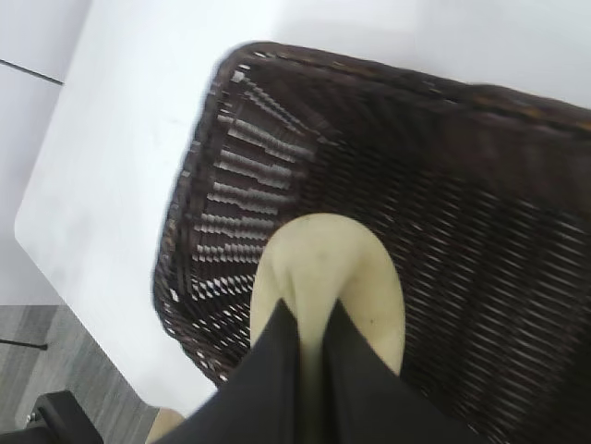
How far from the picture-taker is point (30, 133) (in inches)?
26.05

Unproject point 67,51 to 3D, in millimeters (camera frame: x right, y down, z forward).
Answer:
(-313, -218, 649)

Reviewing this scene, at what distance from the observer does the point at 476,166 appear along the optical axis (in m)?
0.260

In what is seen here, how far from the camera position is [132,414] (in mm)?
1556

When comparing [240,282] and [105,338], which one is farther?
[105,338]

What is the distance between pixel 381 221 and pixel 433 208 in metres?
0.036

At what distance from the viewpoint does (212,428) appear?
67 mm

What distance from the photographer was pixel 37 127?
664 mm

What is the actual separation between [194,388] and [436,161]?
27.9 centimetres

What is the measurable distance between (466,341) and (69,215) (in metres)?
0.485

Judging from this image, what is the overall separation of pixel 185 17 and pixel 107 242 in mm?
257

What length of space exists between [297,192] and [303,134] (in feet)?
0.145

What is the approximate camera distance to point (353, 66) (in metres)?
0.243

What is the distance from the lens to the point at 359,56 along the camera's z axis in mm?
367

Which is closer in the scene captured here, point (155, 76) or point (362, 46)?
point (362, 46)

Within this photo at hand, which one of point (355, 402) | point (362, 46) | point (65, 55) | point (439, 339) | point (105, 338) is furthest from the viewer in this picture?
point (65, 55)

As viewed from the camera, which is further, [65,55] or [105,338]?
[65,55]

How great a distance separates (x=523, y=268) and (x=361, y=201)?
11.1 centimetres

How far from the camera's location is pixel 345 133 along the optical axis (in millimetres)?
342

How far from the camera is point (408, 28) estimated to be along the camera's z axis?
34.6 centimetres

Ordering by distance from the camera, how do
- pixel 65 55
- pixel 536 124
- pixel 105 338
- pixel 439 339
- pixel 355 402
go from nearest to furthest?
pixel 355 402, pixel 536 124, pixel 439 339, pixel 105 338, pixel 65 55

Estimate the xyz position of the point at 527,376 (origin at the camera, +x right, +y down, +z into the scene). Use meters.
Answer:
(0.123, 0.088, 0.257)

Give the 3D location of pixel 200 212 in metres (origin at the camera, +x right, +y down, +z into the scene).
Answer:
(-0.067, 0.000, 0.323)
